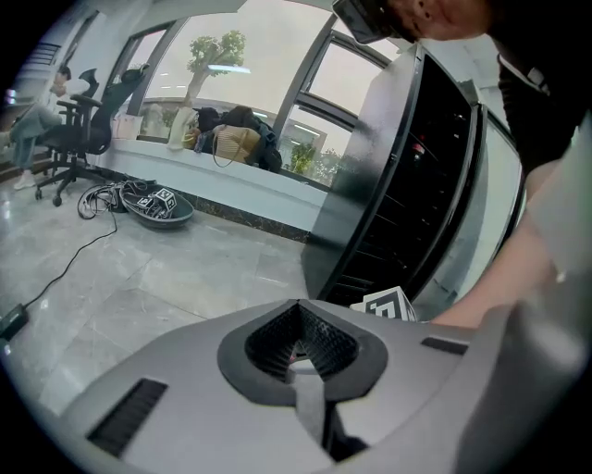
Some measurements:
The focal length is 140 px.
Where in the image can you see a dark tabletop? not visible
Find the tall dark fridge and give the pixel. x=407, y=186
